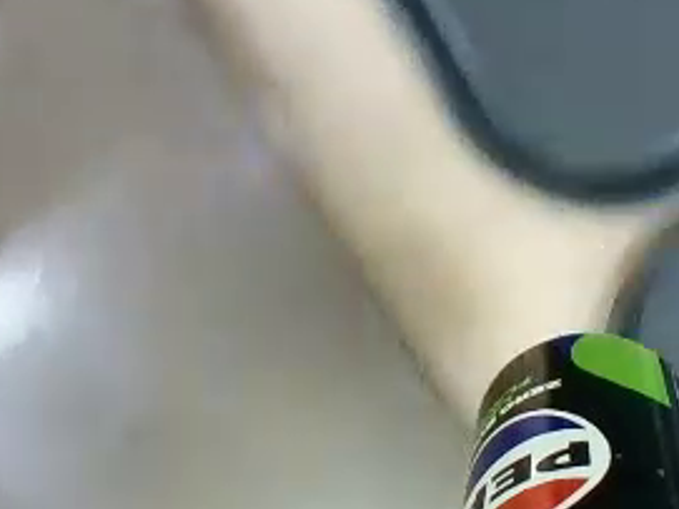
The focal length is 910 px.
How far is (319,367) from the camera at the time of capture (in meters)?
0.352

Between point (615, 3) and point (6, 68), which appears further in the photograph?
point (6, 68)

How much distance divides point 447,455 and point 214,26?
0.618 ft

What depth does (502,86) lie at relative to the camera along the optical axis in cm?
30.2

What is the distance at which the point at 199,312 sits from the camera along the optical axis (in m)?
0.352

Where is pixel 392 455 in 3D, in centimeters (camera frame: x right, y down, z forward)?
(2.0, 8.1, 36.2)

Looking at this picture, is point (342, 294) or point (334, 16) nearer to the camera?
point (334, 16)

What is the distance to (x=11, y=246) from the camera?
35.6cm

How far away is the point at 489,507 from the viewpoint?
0.137 metres

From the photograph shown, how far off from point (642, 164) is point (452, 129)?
68 millimetres

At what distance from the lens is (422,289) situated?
0.335 m

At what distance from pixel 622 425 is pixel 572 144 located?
17.7 centimetres

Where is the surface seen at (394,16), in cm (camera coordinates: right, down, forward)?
(1.7, -8.0, 30.0)

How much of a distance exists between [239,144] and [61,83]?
0.240 feet

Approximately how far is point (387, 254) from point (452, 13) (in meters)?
0.090

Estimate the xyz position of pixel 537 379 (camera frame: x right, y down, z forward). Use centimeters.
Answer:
(3.7, 2.4, 16.8)

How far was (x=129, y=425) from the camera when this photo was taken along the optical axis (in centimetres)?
37.8

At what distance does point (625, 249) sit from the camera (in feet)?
1.035

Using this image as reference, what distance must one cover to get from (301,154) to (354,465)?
0.130m

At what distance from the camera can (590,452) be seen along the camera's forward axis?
0.139 metres
